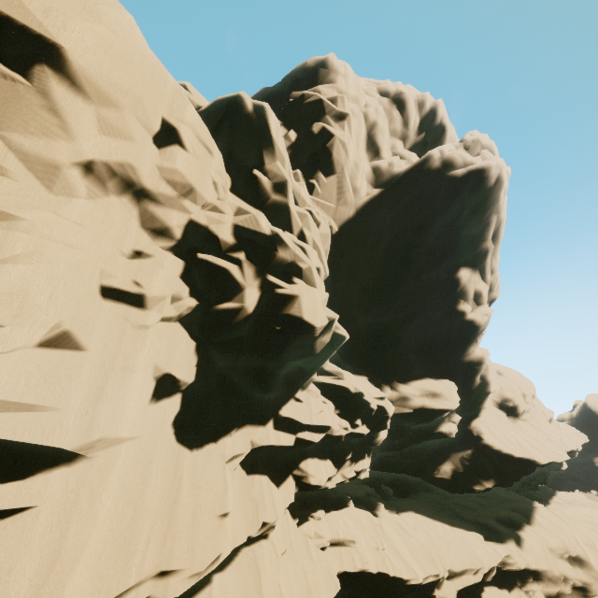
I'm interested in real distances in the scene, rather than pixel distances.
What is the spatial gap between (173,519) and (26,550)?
297 centimetres

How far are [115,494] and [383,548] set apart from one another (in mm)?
16152

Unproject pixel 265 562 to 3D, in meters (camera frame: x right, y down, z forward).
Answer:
(-1.15, 9.17, 10.38)

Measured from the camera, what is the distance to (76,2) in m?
5.91

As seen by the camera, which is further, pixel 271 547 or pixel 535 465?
pixel 535 465

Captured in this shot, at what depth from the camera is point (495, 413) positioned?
30781 millimetres

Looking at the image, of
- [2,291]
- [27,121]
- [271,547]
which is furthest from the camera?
[271,547]

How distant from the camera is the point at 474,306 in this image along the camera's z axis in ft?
91.6

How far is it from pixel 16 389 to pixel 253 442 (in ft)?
28.9

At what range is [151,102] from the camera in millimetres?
7828

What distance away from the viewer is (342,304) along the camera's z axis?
79.7ft

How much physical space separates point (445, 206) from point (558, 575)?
28.8 m

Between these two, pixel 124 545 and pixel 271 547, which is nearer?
pixel 124 545

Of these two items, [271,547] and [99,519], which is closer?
[99,519]

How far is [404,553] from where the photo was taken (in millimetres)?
16953

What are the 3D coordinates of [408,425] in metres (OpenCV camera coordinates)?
(9.36, 10.79, 25.48)

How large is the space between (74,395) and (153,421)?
287 cm

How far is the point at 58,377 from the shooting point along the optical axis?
563 centimetres

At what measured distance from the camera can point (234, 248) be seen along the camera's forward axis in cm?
1054

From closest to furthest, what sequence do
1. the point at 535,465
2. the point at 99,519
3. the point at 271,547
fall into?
the point at 99,519 < the point at 271,547 < the point at 535,465

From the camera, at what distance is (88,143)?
652 centimetres

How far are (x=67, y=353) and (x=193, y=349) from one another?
3.82 metres

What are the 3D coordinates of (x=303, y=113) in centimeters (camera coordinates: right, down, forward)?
(28, -1225, 1975)
